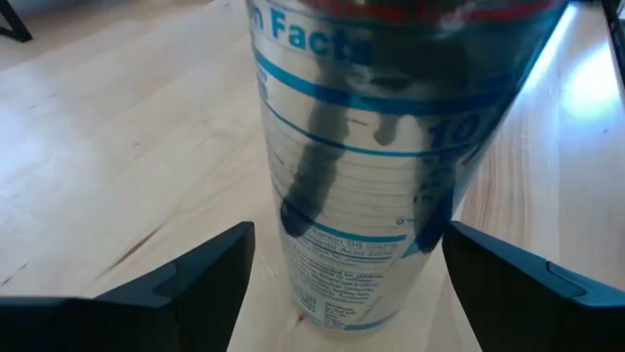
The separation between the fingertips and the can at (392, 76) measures 7 centimetres.
